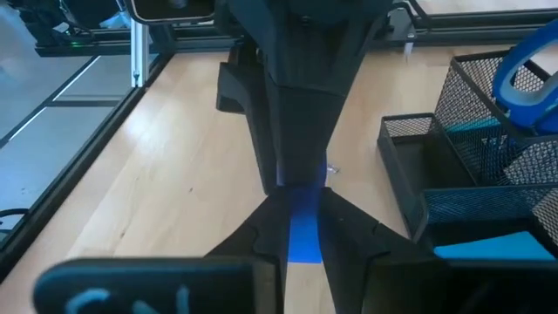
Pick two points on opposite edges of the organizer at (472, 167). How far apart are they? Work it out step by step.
Real span ≈ 15.2 cm
Edges: (467, 56), (467, 242)
Span in pixels = 242 − 56 = 186 px
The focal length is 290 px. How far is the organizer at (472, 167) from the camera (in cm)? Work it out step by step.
Depth = focal length × real span ÷ span in pixels = 290 × 15.2 ÷ 186 = 23.7 cm
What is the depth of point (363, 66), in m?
0.43
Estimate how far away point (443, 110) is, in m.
0.27
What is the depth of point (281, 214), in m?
0.08
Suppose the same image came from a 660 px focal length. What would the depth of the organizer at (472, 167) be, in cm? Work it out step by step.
Depth = focal length × real span ÷ span in pixels = 660 × 15.2 ÷ 186 = 53.9 cm
